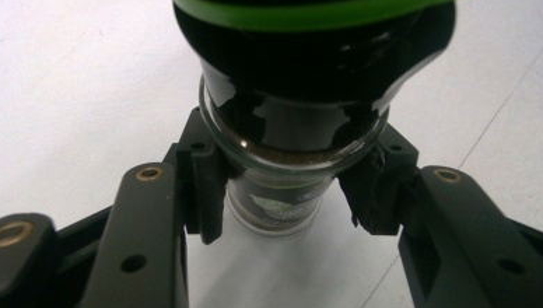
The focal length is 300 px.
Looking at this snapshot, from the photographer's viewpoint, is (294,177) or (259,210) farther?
(259,210)

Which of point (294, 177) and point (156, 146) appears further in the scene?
point (156, 146)

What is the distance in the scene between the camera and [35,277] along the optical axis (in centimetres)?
3.5

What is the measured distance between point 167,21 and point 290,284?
156mm

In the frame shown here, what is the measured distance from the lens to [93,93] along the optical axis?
154 mm

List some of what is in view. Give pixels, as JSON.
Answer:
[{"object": "glass spice jar", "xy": [280, 136]}, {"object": "green ring", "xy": [315, 16]}]

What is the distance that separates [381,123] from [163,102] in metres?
0.12

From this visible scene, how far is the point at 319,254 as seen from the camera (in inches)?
5.00

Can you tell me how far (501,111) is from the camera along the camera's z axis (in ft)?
0.52

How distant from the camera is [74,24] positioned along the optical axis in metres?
0.17

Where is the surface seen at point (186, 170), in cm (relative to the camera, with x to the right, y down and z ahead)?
(-1.7, 0.3, 6.0)

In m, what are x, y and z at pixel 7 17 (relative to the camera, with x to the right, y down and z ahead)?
(-0.153, -0.079, 0.171)

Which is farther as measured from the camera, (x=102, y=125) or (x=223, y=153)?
(x=102, y=125)

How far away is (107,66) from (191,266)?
0.12 m

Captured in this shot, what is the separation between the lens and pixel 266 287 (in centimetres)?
12.1

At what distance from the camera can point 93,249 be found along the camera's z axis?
43mm

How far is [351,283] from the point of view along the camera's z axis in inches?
4.84

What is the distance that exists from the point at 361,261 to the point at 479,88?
11.4 cm
